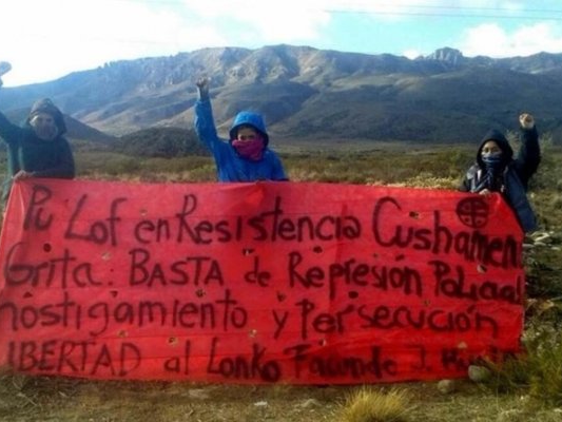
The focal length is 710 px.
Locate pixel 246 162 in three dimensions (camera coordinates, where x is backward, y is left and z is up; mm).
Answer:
(-5469, 267, 368)

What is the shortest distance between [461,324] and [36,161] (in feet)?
11.1

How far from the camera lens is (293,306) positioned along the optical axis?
4795mm

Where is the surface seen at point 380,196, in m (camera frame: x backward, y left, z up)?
(-5.02, -0.70, 0.10)

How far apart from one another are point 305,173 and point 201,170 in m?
4.83

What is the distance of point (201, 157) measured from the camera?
49.0 m

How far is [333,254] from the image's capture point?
490 cm

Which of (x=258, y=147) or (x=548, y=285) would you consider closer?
(x=258, y=147)

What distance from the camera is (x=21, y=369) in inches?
179

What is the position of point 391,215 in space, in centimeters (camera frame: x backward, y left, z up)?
(-498, -77, -3)

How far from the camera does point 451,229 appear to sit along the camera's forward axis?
16.4ft

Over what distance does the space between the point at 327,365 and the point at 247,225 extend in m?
1.08

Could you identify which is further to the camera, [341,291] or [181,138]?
[181,138]

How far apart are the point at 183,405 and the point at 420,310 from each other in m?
1.72

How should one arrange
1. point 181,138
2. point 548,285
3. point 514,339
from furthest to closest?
point 181,138 > point 548,285 > point 514,339

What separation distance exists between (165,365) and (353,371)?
4.11 ft

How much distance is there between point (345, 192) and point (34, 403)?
2445 millimetres

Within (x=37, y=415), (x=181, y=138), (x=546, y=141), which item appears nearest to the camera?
(x=37, y=415)

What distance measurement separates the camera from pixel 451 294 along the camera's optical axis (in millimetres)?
4945

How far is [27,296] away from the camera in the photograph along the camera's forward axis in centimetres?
464

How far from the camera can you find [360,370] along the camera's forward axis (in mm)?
4782

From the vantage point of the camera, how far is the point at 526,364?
4.55 metres

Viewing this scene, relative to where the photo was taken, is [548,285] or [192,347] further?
[548,285]
